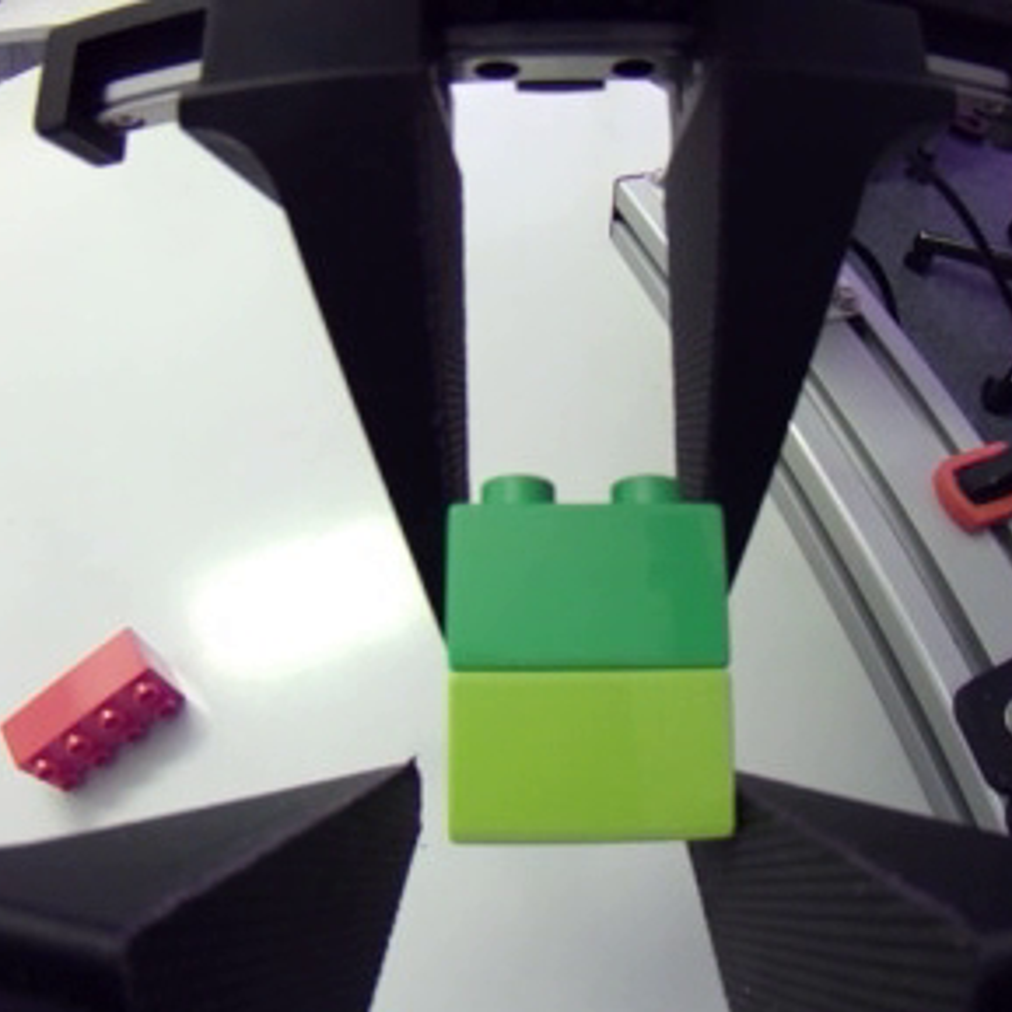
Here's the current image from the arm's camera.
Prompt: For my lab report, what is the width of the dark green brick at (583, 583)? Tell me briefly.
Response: 1.8 centimetres, roughly.

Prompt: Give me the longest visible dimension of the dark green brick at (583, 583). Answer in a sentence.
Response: It comes to about 3.1 centimetres.

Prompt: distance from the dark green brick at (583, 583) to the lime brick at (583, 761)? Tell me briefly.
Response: 2.0 centimetres

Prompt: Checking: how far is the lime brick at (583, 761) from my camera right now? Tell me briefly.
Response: Roughly 8.7 centimetres from the viewpoint.

